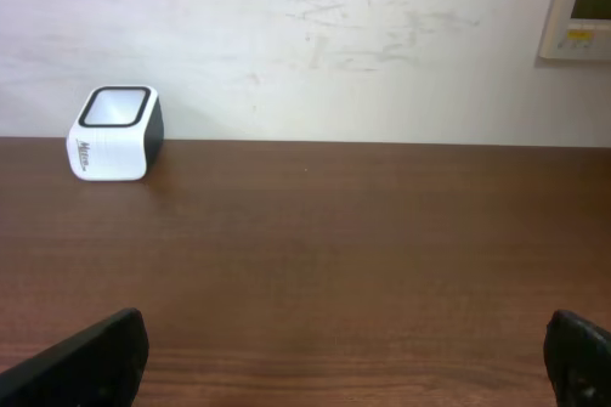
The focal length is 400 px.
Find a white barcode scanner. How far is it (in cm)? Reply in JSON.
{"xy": [116, 134], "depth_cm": 47.3}
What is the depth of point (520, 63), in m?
0.585
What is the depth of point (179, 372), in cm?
27.0
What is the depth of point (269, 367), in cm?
27.6
